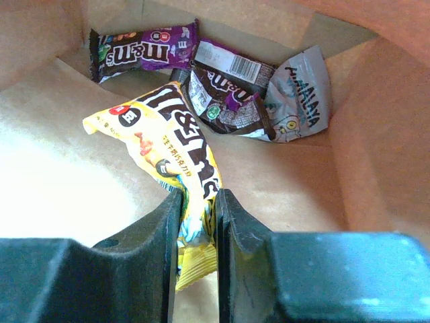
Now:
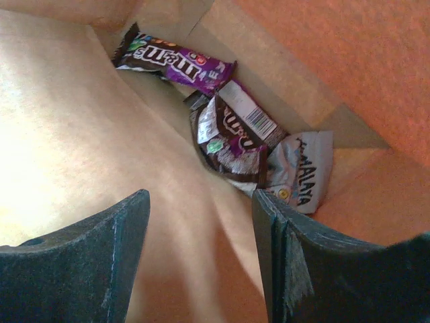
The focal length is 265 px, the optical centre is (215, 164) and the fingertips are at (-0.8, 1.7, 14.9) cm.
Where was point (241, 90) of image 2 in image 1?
[214, 46]
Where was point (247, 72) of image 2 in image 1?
[211, 25]
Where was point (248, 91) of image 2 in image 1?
[221, 43]
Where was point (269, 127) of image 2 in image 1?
[255, 69]
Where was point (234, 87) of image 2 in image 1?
[206, 47]
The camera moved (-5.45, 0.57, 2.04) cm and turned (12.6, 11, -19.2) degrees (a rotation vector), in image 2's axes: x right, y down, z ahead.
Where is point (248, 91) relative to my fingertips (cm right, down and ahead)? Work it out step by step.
Match in image 1: (221, 43)
Lens distortion: small
With the camera's turn undone = (221, 43) rotated by (-12.6, -11, 19.2) degrees = (200, 107)
Shift in x = 200 - 248 = -48 px
Pixels from centre = 200 - 215 = -15 px
Depth = (focal length × move right - pixels from centre × move ahead) / shift = (265 × (-5.45) - (-15) × 2.04) / (-48) = (-1444.25 - (-30.6)) / (-48) = -1413.65 / (-48) = 29.5 cm
Right of the camera = (x - centre x) × depth / focal length = (248 - 215) × 29.5 / 265 = 3.7 cm
Down from the camera = (y - centre y) × depth / focal length = (91 - 164) × 29.5 / 265 = -8.1 cm
From the fingertips = (right, down, depth) - fingertips = (3.7, -8.1, 29.5) - (-0.8, 1.7, 14.9) = (4.5, -9.8, 14.6) cm
Would closing now pinch that exact spot? no
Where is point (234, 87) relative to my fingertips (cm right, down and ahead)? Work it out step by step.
Match in image 1: (206, 47)
Lens distortion: small
With the camera's turn undone = (206, 47) rotated by (-12.6, -11, 19.2) degrees = (185, 105)
Shift in x = 185 - 234 = -49 px
Pixels from centre = 185 - 215 = -30 px
Depth = (focal length × move right - pixels from centre × move ahead) / shift = (265 × (-5.45) - (-30) × 2.04) / (-49) = (-1444.25 - (-61.2)) / (-49) = -1383.05 / (-49) = 28.2 cm
Right of the camera = (x - centre x) × depth / focal length = (234 - 215) × 28.2 / 265 = 2.0 cm
Down from the camera = (y - centre y) × depth / focal length = (87 - 164) × 28.2 / 265 = -8.2 cm
From the fingertips = (right, down, depth) - fingertips = (2.0, -8.2, 28.2) - (-0.8, 1.7, 14.9) = (2.8, -9.9, 13.3) cm
Would closing now pinch that exact spot? no
